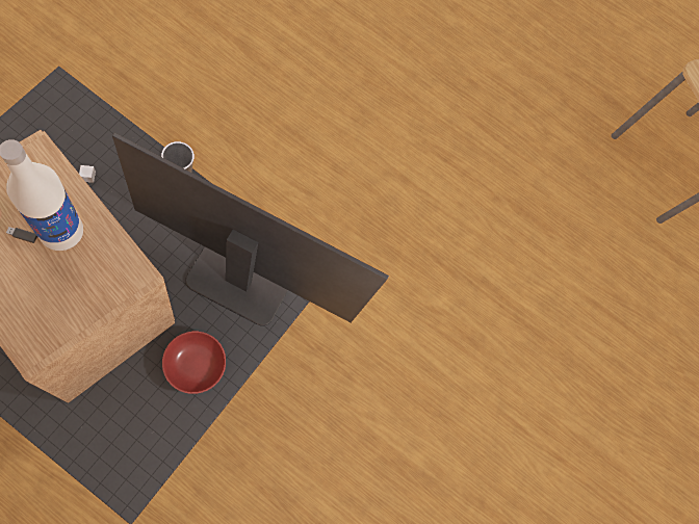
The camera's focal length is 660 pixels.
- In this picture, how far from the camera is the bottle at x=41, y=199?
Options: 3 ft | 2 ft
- 3 ft
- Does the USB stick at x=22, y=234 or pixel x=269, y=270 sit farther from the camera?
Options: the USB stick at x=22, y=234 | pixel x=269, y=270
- pixel x=269, y=270
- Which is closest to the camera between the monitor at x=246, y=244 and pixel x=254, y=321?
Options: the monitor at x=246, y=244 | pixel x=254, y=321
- the monitor at x=246, y=244
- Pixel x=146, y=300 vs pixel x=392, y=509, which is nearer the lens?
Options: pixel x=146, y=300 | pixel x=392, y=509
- pixel x=146, y=300
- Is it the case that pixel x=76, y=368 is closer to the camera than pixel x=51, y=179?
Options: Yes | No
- No
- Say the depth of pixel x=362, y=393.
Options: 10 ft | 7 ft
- 7 ft
